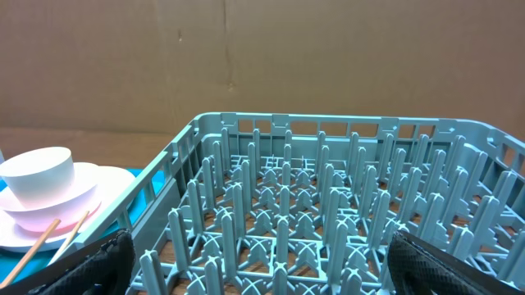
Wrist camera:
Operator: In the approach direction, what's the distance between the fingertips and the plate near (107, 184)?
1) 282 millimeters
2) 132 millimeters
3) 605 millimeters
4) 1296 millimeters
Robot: 1)
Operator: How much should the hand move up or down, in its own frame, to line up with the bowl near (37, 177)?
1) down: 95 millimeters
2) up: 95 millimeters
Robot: 1)
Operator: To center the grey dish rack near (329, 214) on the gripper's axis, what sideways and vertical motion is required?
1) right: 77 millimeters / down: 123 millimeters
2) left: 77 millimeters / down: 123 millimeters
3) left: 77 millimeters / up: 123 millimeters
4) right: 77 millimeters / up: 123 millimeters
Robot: 1)
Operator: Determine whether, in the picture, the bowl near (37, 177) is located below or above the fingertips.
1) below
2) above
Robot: 2)
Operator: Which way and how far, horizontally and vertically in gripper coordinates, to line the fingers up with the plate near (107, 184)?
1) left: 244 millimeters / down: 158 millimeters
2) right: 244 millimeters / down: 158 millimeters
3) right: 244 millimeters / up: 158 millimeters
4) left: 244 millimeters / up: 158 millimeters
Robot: 1)
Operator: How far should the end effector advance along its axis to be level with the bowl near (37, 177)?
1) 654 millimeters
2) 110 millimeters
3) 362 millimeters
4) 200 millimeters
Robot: 4)
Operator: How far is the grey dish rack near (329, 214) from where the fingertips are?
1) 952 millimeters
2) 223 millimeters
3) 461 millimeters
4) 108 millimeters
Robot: 2)
